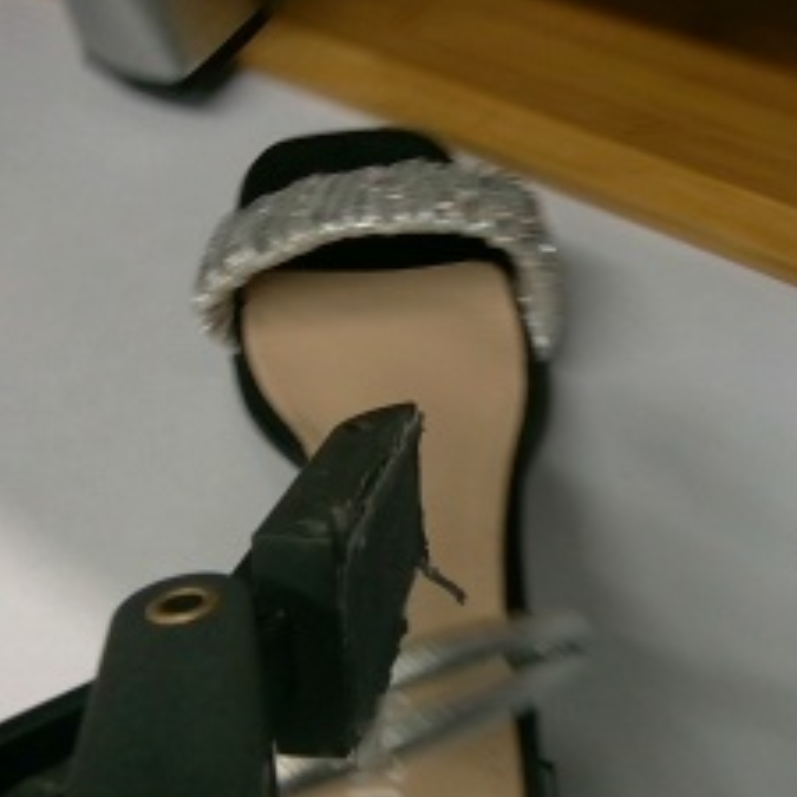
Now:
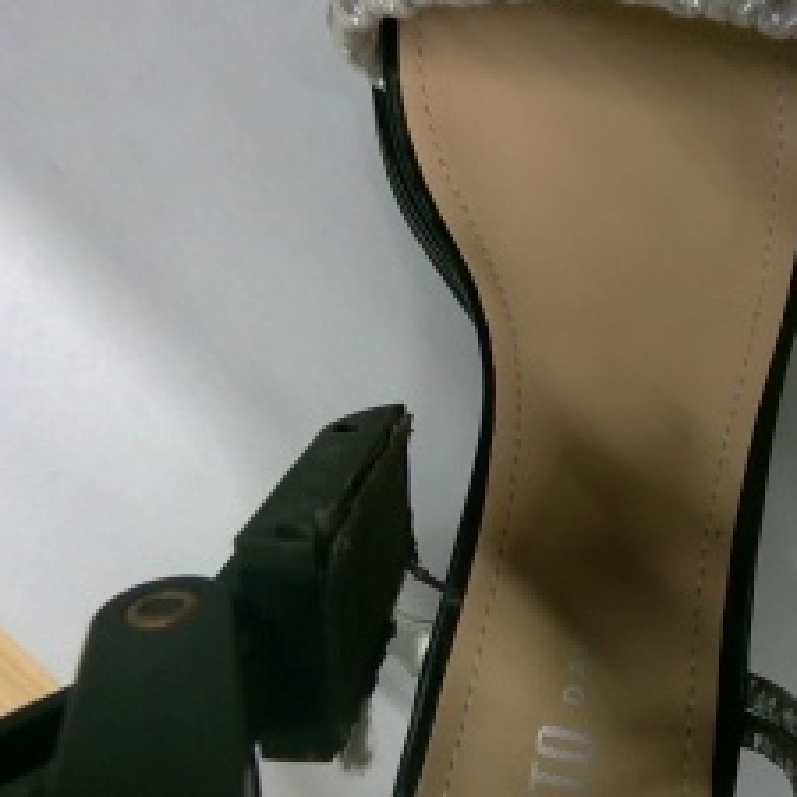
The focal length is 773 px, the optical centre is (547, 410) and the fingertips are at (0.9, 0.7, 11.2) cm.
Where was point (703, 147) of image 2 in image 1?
[446, 332]
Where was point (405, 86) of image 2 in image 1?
[252, 345]
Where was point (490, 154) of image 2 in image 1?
[305, 362]
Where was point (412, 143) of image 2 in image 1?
[257, 380]
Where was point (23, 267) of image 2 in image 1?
out of view
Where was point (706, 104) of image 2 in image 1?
[443, 310]
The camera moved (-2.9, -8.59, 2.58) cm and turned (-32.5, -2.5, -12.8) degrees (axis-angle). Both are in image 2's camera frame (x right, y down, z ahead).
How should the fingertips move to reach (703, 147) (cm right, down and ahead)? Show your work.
Same point in image 1: (446, 332)
Lens distortion: small
Corrected for the turn = (446, 332) rotated by (32.5, 2.5, 12.8) degrees = (542, -219)
Shift in y = -219 - 147 = -366 px
Pixels from centre = -219 - 410 = -629 px
Depth = (focal length * move down - pixels from centre * move ahead) / shift = (773 * (-8.59) - (-629) * 2.58) / (-366) = (-6640.07 - (-1622.82)) / (-366) = -5017.25 / (-366) = 13.7 cm
Right of the camera = (x - centre x) * depth / focal length = (703 - 547) * 13.7 / 773 = 2.8 cm
Down from the camera = (y - centre y) * depth / focal length = (147 - 410) * 13.7 / 773 = -4.7 cm
Offset = (right, down, depth) - fingertips = (2.8, -4.7, 13.7) - (0.9, 0.7, 11.2) = (1.9, -5.4, 2.5) cm
Would closing now pinch that exact spot? no
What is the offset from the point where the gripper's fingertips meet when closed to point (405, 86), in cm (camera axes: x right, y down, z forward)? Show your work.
Same point in image 1: (252, 345)
Lens distortion: small
Corrected for the turn = (252, 345) rotated by (32.5, 2.5, 12.8) degrees = (299, -257)
Shift in y = -257 - 86 = -343 px
Pixels from centre = -257 - 410 = -667 px
Depth = (focal length * move down - pixels from centre * move ahead) / shift = (773 * (-8.59) - (-667) * 2.58) / (-343) = (-6640.07 - (-1720.86)) / (-343) = -4919.21 / (-343) = 14.3 cm
Right of the camera = (x - centre x) * depth / focal length = (405 - 547) * 14.3 / 773 = -2.6 cm
Down from the camera = (y - centre y) * depth / focal length = (86 - 410) * 14.3 / 773 = -6.0 cm
Offset = (right, down, depth) - fingertips = (-2.6, -6.0, 14.3) - (0.9, 0.7, 11.2) = (-3.5, -6.7, 3.1) cm
Would closing now pinch that exact spot? no
